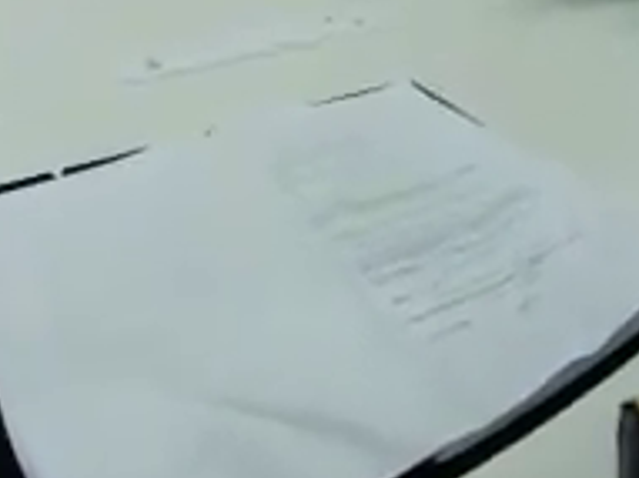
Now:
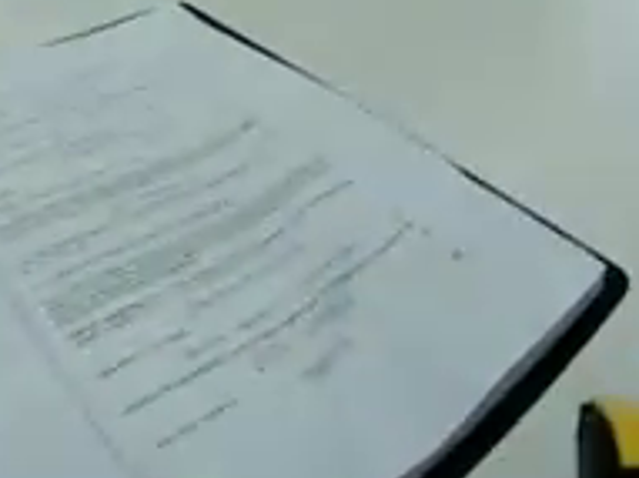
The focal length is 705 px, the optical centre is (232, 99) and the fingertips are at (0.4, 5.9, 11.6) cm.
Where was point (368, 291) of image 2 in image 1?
[554, 267]
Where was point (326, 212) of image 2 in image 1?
[526, 221]
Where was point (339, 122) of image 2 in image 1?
[534, 168]
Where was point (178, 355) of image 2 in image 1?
[439, 294]
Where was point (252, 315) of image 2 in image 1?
[483, 275]
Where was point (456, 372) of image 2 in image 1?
[607, 313]
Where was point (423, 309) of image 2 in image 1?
[588, 279]
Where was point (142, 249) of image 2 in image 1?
[411, 235]
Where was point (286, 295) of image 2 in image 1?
[503, 266]
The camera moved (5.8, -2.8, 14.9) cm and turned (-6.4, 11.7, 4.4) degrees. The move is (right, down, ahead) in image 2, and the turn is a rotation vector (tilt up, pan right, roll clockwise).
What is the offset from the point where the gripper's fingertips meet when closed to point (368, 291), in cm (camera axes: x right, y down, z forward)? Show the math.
Match in image 1: (554, 267)
Lens distortion: too large to triangulate
Depth ≈ 23.9 cm
Right of the camera ≈ 4.8 cm
Down from the camera ≈ 6.8 cm
From the fingertips = (right, down, depth) - fingertips = (4.8, 6.8, 23.9) - (0.4, 5.9, 11.6) = (4.4, 0.9, 12.3) cm
If I closed now, would that point be between the fingertips? no
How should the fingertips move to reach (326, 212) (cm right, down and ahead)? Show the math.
Match in image 1: (526, 221)
Lens distortion: too large to triangulate
Depth ≈ 27.3 cm
Right of the camera = (x - centre x) × depth / focal length = (326 - 232) × 27.3 / 705 = 3.6 cm
Down from the camera = (y - centre y) × depth / focal length = (212 - 99) × 27.3 / 705 = 4.4 cm
From the fingertips = (right, down, depth) - fingertips = (3.6, 4.4, 27.3) - (0.4, 5.9, 11.6) = (3.2, -1.5, 15.7) cm
If I closed now, would that point be between the fingertips? no
